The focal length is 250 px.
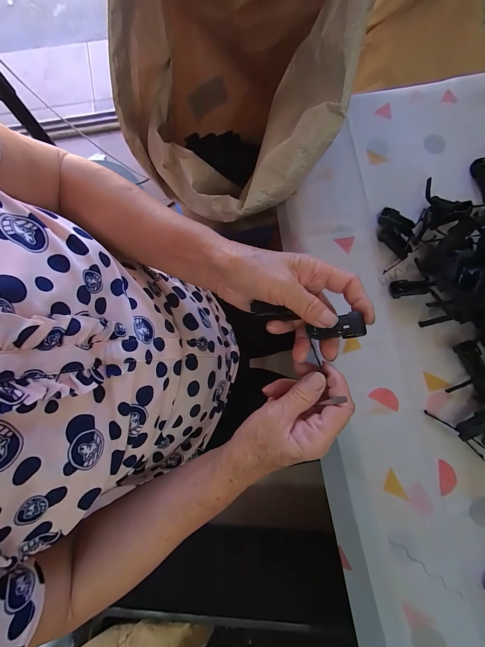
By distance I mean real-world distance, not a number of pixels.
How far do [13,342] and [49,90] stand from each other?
1439 millimetres

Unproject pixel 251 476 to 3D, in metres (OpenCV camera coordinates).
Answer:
(0.007, 0.134, 0.220)

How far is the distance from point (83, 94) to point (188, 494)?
1493 mm

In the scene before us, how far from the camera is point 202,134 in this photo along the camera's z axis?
0.626m

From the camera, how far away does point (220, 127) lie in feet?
2.077

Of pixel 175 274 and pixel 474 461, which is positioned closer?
pixel 175 274

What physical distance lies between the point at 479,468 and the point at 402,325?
188 mm

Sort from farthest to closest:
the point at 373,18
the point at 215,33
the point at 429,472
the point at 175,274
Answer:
the point at 373,18 → the point at 215,33 → the point at 429,472 → the point at 175,274

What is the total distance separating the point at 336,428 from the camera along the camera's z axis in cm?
20.7

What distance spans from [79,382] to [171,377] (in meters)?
0.093

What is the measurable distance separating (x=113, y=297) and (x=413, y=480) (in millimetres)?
390

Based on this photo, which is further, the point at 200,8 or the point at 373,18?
the point at 373,18

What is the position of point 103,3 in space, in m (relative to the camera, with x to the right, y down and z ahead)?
(-0.621, -1.426, 1.120)

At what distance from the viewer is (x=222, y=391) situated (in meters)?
0.358

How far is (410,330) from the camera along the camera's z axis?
1.073ft

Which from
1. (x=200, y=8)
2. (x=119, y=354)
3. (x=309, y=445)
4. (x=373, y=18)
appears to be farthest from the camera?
(x=373, y=18)

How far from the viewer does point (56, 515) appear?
194 mm

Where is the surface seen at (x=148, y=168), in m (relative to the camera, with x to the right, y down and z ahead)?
(-0.149, -0.245, 0.398)

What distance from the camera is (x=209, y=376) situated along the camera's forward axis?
0.313m

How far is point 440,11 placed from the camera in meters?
0.490

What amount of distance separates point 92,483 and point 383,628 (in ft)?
1.152

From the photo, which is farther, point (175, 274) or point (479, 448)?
point (479, 448)

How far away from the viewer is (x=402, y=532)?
11.22 inches
